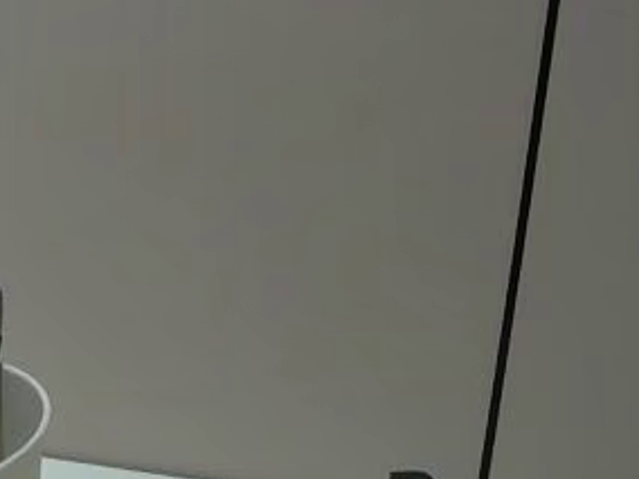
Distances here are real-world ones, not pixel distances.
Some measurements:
Query: Distance between the spot at pixel (581, 286) and the spot at pixel (534, 205) please
Tell me briefly.
Result: Close to 4.2 cm.
Query: What's the spatial distance between the spot at pixel (381, 115) and the spot at pixel (574, 104)? Tell me briefly.
Result: It's about 7.6 cm.
Query: 20 cm: is the spot at pixel (453, 376) farther than that from the camera?
Result: yep
